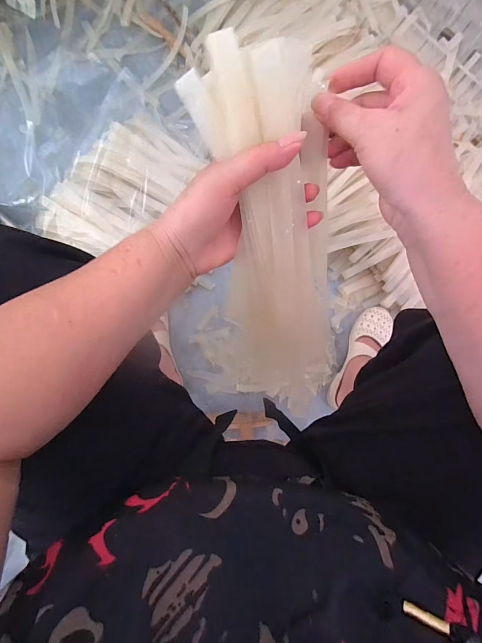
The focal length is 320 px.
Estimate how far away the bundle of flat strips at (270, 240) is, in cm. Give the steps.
Edge pixels: (227, 28), (306, 404)
Actual span ≈ 34.1 cm
Span in the image = sqrt((306 - 227)^2 + (404 - 28)^2) = 384 px
Distance from the camera = focal length * actual span / span in the image = 320 * 34.1 / 384 = 28.4 cm
